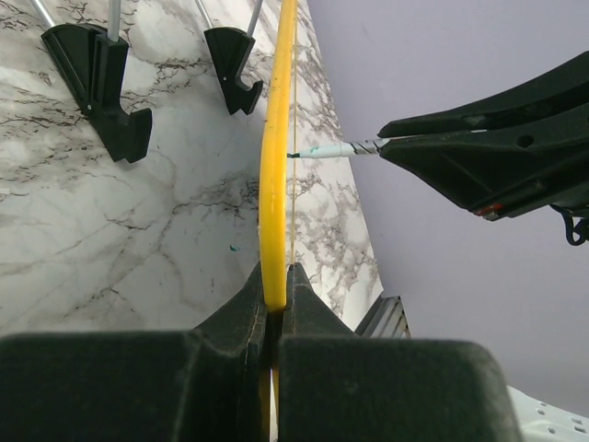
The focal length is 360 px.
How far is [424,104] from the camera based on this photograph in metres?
0.601

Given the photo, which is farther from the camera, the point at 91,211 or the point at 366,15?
the point at 366,15

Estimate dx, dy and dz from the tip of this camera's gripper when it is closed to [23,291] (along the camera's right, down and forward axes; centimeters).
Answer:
(-11.3, 1.0, 0.6)

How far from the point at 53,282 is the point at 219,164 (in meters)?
0.160

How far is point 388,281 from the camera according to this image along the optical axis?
2.238ft

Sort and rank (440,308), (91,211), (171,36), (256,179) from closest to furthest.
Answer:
(91,211) → (171,36) → (256,179) → (440,308)

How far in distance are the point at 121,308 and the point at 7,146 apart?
0.309ft

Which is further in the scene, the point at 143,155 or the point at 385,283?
the point at 385,283

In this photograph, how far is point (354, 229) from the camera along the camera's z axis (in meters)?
0.569

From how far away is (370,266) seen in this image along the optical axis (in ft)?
1.971

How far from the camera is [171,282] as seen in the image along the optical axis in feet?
0.749

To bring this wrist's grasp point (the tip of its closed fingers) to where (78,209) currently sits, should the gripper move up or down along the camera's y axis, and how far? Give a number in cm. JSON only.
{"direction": "up", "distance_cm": 2.7}

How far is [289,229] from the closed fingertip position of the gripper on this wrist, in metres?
0.231

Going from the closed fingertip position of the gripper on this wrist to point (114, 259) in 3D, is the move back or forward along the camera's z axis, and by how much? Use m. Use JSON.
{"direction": "forward", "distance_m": 0.048}

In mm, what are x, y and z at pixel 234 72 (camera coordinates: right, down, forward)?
(-54, -132, 309)

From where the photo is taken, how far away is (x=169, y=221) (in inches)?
9.38

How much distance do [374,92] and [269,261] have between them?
613 millimetres

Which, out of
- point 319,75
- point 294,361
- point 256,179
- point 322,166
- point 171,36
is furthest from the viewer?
point 319,75

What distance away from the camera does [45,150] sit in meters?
0.177

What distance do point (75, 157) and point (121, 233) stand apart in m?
0.047

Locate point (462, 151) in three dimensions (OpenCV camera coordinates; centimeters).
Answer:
(10.3, -4.6, 22.3)

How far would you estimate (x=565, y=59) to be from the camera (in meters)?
0.515

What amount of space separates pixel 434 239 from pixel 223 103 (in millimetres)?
459

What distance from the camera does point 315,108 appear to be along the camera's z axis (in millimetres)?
533

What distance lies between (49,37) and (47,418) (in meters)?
0.218

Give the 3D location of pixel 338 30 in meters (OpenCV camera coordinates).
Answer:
(0.073, -0.345, 0.634)

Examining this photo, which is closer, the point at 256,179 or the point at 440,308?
the point at 256,179
